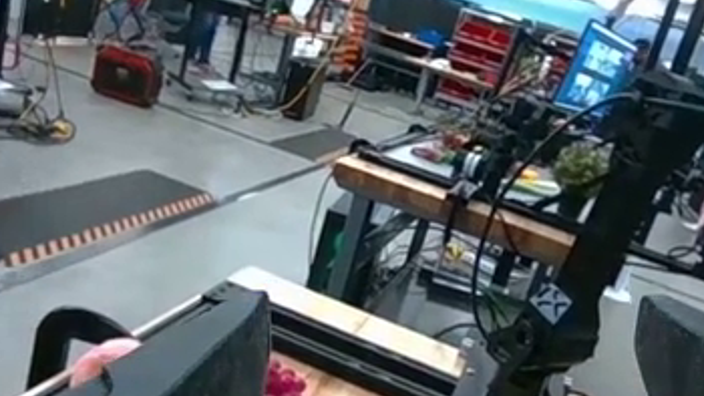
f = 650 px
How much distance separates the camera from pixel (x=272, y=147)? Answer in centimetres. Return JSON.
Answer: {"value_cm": 518.2}
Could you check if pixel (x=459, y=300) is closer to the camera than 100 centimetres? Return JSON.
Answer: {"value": false}
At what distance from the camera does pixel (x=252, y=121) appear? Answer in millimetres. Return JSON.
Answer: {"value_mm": 5680}
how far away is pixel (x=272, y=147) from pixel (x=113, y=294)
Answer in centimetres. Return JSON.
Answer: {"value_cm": 276.2}
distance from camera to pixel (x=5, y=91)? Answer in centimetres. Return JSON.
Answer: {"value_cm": 411.5}
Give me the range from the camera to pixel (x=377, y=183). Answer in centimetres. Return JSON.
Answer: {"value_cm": 175.4}
